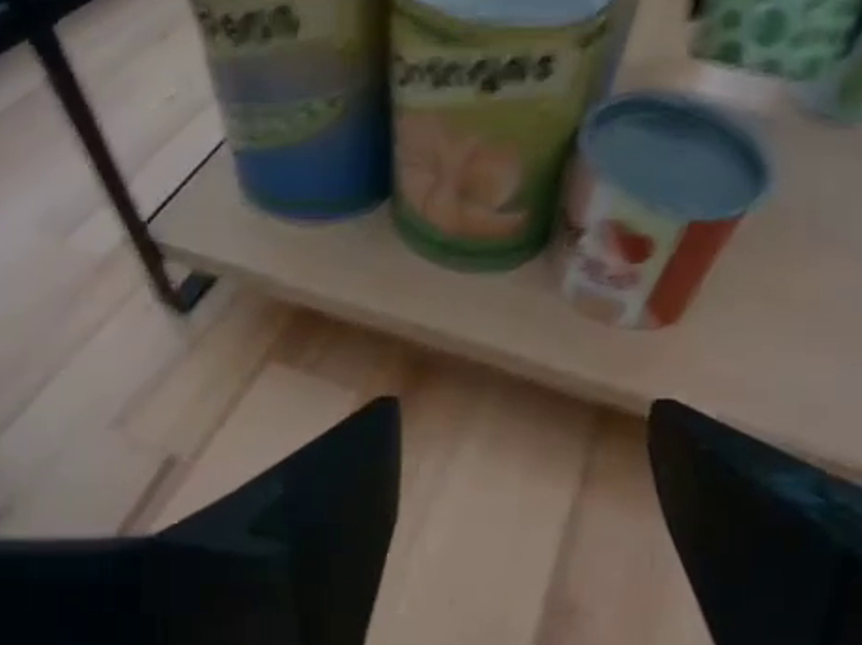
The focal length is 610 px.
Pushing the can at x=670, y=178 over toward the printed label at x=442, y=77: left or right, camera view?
left
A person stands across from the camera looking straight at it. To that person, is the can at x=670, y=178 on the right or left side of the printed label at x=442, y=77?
left
